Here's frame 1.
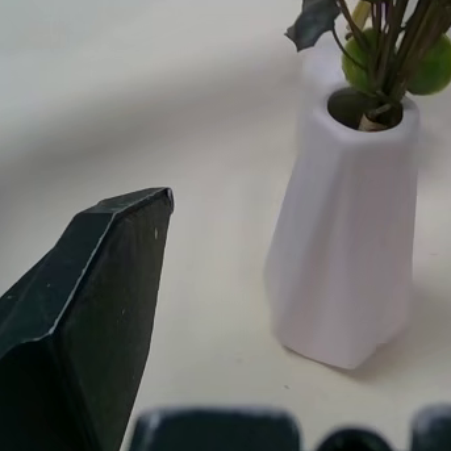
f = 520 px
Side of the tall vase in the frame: right.
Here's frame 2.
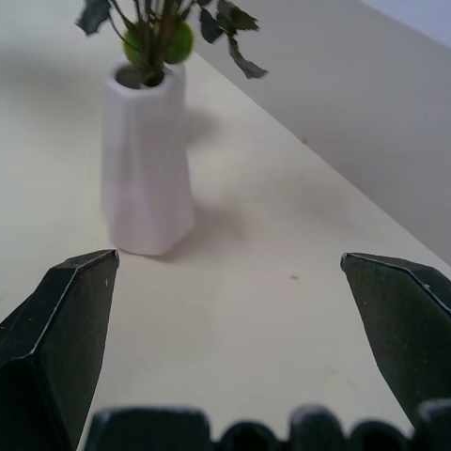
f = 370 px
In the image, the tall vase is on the left.
